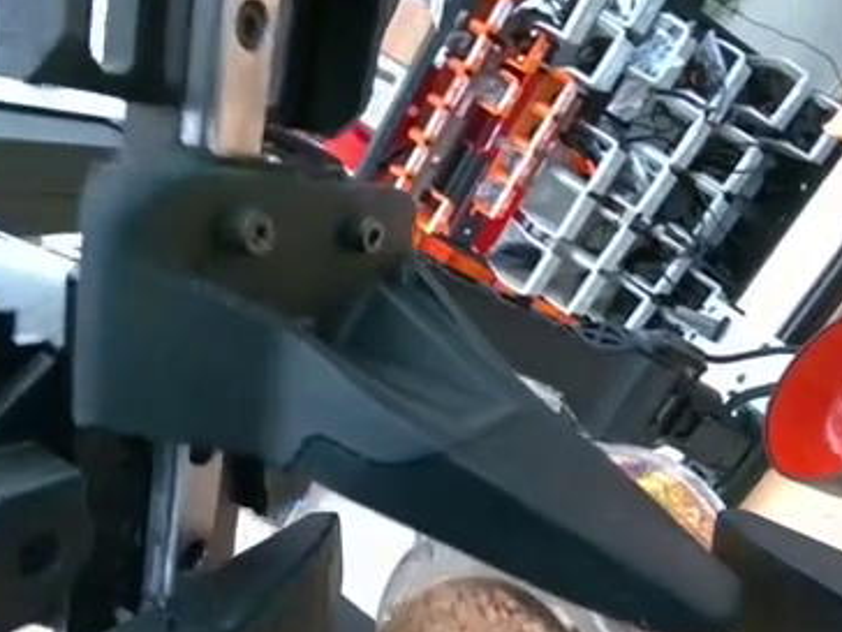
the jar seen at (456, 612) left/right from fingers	Left: 1.0 cm.
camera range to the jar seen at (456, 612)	9.0 cm.
